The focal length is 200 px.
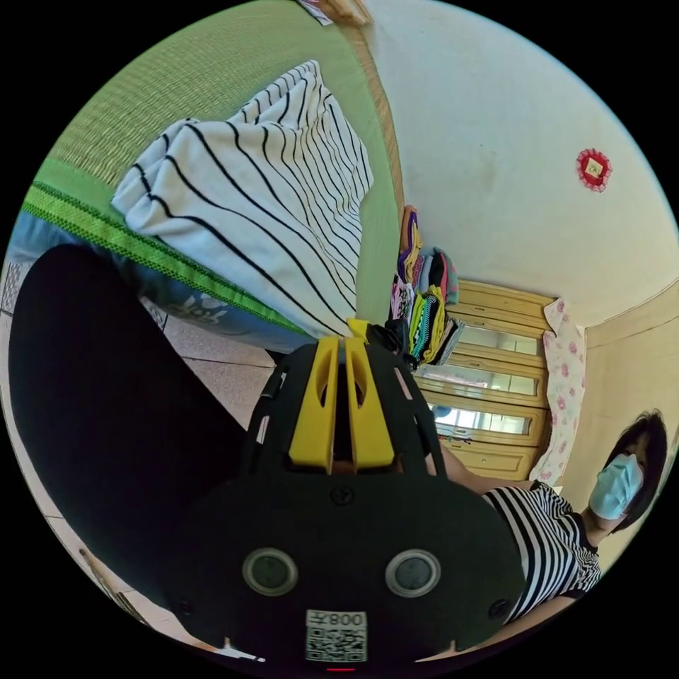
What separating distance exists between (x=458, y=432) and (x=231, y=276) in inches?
85.45

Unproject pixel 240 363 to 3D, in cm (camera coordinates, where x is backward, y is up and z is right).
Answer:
(-89.4, -7.9, -49.3)

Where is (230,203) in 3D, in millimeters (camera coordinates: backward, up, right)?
(-106, 101, -79)

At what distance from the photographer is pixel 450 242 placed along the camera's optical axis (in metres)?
1.39

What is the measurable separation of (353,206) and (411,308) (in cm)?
78.4

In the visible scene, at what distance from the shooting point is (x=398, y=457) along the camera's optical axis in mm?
62

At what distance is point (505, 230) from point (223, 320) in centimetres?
174.8

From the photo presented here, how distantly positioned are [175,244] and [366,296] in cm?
51.8

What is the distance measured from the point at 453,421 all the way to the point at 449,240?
66.39 inches

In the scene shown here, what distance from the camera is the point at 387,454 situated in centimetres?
6.3

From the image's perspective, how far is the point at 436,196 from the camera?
98.6 cm

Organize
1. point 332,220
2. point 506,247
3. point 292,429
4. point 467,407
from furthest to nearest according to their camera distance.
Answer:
point 467,407
point 506,247
point 332,220
point 292,429

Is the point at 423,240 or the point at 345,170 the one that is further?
the point at 423,240

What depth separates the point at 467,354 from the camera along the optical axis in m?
1.75

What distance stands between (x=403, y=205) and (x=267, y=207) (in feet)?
4.38

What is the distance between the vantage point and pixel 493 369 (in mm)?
1649

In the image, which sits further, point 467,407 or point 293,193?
point 467,407

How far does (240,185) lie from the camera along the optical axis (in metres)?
0.11

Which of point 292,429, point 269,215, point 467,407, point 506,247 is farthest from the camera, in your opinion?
point 467,407

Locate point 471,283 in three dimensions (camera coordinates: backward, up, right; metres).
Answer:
(-1.805, 0.665, 1.365)

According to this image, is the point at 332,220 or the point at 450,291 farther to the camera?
the point at 450,291

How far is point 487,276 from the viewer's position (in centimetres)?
166.7

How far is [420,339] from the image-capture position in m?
1.04
